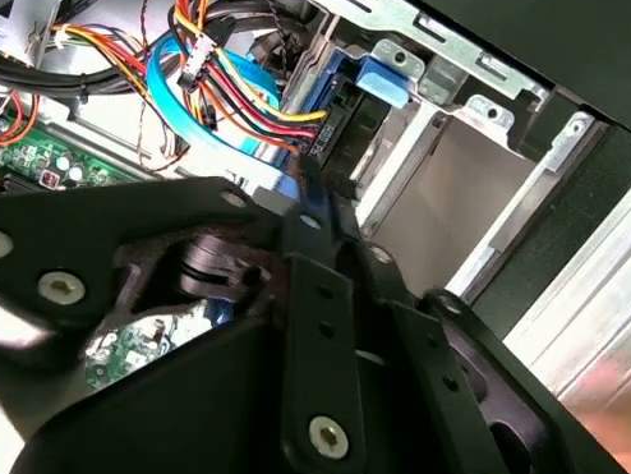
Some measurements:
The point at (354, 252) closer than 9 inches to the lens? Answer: Yes.
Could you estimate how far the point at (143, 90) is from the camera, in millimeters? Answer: 229
